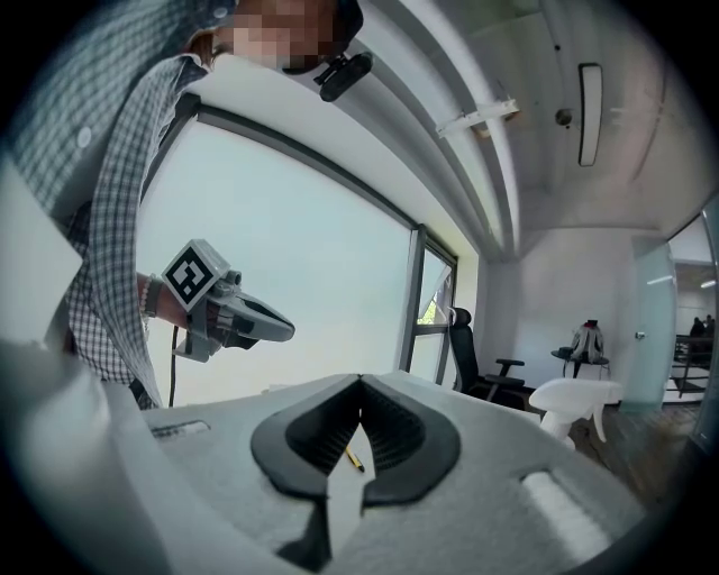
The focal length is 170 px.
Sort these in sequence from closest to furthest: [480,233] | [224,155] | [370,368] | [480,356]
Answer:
[224,155]
[370,368]
[480,233]
[480,356]

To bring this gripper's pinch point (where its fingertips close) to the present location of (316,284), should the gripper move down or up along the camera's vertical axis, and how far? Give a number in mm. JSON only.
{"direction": "up", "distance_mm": 63}

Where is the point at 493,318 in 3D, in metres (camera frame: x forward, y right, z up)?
(2.290, 2.126, -0.507)

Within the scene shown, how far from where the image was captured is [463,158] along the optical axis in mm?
798

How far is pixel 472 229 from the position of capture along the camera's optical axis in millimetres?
1612

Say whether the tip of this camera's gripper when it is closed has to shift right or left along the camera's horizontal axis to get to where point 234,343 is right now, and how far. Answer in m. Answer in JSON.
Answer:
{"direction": "left", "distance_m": 0.199}

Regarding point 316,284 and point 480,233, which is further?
point 480,233

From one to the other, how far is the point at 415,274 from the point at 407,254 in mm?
184

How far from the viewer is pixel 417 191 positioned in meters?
0.932

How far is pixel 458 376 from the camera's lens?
1.042m

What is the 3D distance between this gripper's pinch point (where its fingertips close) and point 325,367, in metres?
0.924

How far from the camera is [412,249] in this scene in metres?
1.367

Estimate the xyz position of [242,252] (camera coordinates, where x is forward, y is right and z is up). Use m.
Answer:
(0.624, -0.500, 0.146)

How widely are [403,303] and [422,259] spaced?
39.9 cm

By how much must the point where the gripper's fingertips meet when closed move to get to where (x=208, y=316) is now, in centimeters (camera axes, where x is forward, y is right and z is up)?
(6.4, -18.5, 1.6)

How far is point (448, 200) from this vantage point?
3.722 feet

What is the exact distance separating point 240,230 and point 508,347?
3.326 metres

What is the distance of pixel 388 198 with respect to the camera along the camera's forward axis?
1.061m

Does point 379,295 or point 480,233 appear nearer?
point 379,295

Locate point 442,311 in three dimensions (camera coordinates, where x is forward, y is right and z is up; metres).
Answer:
(2.001, 1.020, -0.314)

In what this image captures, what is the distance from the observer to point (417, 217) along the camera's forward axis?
1.234 meters

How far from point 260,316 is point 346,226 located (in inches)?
33.76

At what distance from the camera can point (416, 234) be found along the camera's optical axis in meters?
1.361

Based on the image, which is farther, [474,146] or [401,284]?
[401,284]

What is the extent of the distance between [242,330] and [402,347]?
4.319 ft

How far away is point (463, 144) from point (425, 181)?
31.4 cm

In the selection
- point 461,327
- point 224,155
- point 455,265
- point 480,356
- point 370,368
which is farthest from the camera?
point 480,356
